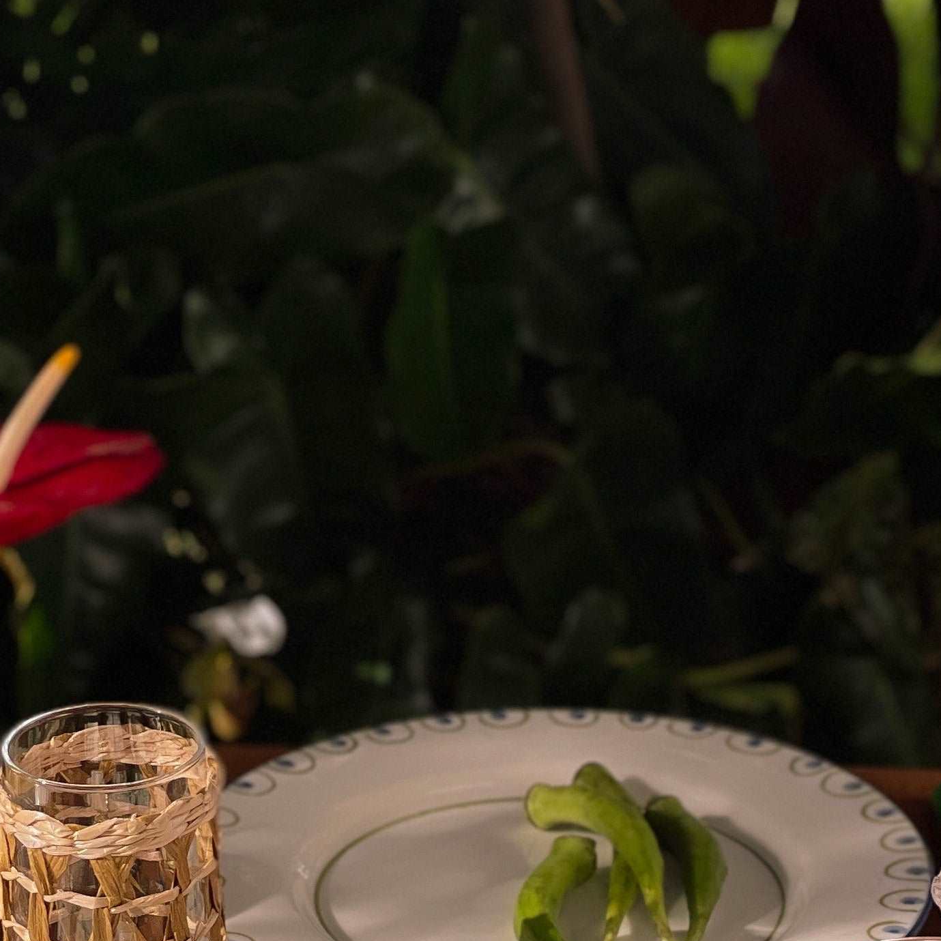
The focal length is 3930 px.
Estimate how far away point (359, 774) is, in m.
1.636
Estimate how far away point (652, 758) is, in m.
1.664
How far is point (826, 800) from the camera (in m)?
1.604
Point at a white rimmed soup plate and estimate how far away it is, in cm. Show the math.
Position in the image: (457, 856)
Opposite edges: (226, 884), (931, 878)
Span in pixels = sqrt((931 - 226)^2 + (884 - 878)^2) = 705 px
Real span ≈ 27.8 cm
Distance = focal length * real span / span in pixels = 3930 * 27.8 / 705 = 155.0 cm
